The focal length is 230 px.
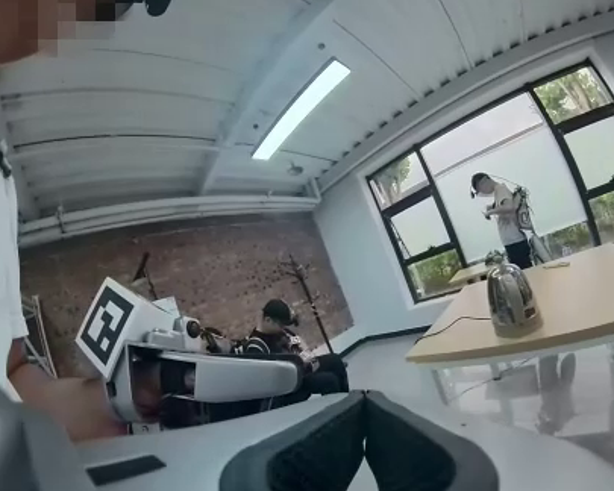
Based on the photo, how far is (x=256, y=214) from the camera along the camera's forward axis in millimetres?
3480

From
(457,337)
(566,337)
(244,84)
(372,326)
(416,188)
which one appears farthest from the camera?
(372,326)

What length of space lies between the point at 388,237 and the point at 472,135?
72.98 inches

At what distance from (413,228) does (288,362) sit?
10.972ft

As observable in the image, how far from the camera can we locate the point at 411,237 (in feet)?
10.302

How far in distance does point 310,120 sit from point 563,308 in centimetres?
275.1

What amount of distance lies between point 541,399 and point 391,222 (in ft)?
9.679

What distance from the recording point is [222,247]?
2.983m

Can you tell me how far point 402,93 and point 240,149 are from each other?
1.945 meters

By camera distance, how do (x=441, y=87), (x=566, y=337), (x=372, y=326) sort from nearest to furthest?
(x=566, y=337), (x=441, y=87), (x=372, y=326)

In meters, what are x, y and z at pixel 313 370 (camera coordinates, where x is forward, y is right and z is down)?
(1.615, 0.014, 0.956)

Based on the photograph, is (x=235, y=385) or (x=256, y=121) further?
(x=256, y=121)

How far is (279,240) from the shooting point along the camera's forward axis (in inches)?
138.91

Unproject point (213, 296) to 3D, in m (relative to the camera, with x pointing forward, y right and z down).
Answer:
(2.679, -1.124, 0.569)

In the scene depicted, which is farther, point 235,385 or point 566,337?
point 566,337

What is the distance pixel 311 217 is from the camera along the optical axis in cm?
410.0

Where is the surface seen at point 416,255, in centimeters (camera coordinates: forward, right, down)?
(309.9, 158.9, 11.7)

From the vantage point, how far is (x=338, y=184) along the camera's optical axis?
3727 mm

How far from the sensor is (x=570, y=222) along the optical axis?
153.3cm

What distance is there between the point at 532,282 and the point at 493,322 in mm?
564

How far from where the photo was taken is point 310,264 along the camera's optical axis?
3.679 metres

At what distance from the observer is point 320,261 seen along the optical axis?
3.835 meters

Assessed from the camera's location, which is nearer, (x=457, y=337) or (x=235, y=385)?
(x=235, y=385)
